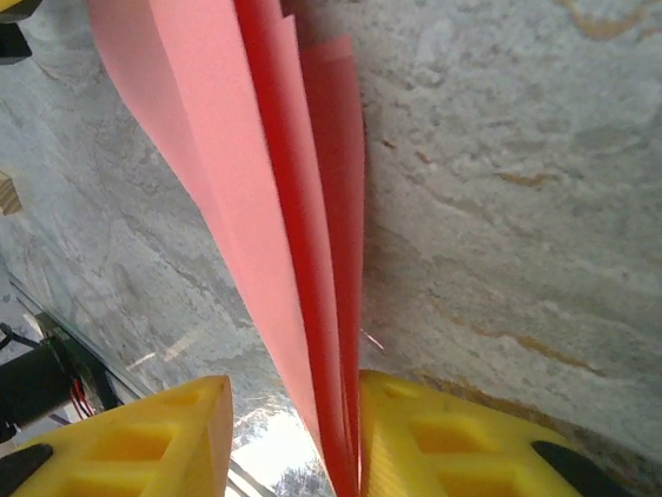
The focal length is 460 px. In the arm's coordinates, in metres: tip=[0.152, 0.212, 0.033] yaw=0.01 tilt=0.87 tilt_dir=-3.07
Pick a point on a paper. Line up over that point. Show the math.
Paper: at (197, 44)
Spot straight below the gripper: (301, 388)
Offset right in the image ≈ -0.037 m
Offset up in the image ≈ 0.063 m
Image right, in the arm's axes = (cos(yaw), sin(yaw)) = (cos(0.01), sin(0.01)) = (1.000, 0.010)
Image up, in the arm's axes = (-sin(yaw), cos(yaw)) = (-0.010, 1.000)
Move = offset right * image right + offset up * image up = -0.037 * (1.000, 0.010) + 0.063 * (-0.010, 1.000) = (-0.038, 0.063) m
New position = tip + move = (0.152, 0.212) + (-0.038, 0.063) = (0.114, 0.275) m
Distance to move = sqrt((-0.038)^2 + 0.063^2) = 0.074 m
Lined up before the move (within 0.02 m)? 0.074 >= 0.02, so no
